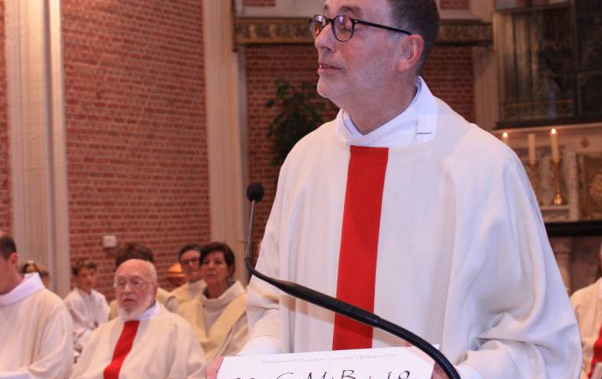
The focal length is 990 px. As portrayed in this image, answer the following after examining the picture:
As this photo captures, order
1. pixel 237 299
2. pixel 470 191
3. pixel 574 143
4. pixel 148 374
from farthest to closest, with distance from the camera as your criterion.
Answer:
pixel 574 143
pixel 237 299
pixel 148 374
pixel 470 191

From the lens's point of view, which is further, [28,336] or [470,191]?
[28,336]

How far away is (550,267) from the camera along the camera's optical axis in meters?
2.30

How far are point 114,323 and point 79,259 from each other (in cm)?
456

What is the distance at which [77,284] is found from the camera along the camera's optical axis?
31.6ft

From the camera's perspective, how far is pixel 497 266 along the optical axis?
7.49 feet

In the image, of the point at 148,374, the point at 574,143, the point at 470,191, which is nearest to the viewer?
the point at 470,191

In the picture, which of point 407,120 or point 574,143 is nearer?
point 407,120

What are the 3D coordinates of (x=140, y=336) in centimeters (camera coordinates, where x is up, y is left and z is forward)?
(-86, 94, 573)

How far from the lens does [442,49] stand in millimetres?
14141

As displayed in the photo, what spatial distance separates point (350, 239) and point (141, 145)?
9349 millimetres

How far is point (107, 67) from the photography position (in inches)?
439

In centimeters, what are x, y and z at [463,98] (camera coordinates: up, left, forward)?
(130, -232, 1422)

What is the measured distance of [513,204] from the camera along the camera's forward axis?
2341mm

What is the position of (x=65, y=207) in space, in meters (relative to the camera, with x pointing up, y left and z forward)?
(-0.19, 2.45, 10.27)

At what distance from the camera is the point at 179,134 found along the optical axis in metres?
12.2

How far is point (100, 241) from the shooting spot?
35.6ft

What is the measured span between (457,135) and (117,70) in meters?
9.26

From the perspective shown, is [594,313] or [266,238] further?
[594,313]

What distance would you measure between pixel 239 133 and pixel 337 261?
1053 cm

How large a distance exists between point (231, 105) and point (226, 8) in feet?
4.13

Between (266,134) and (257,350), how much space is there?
10.7 m

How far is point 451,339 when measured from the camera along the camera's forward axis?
2233 millimetres
